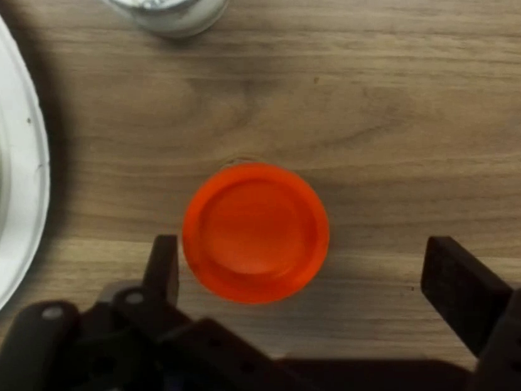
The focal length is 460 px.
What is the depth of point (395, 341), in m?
0.233
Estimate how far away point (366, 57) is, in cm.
19.5
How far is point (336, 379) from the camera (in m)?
0.090
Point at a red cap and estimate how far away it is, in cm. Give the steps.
Pixel: (256, 233)
Opposite edges: (182, 233), (329, 233)
Apparent span = 329 - 182 = 147 px
Physical span ≈ 5.1 cm
Depth = focal length × physical span / apparent span = 460 × 5.1 / 147 = 16.0 cm
